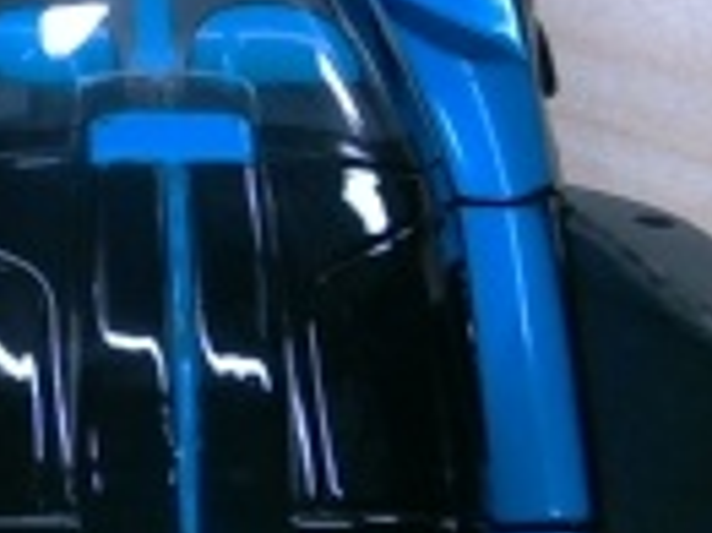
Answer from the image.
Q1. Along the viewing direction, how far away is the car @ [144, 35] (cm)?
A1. Approximately 8.1 cm

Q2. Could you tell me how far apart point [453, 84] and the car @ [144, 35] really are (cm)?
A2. Approximately 2.3 cm

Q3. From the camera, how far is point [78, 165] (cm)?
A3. Approximately 7.7 cm

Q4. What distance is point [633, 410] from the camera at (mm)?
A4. Approximately 85 mm

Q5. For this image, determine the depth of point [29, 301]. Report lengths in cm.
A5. Approximately 7.5 cm

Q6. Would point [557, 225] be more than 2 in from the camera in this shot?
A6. Yes

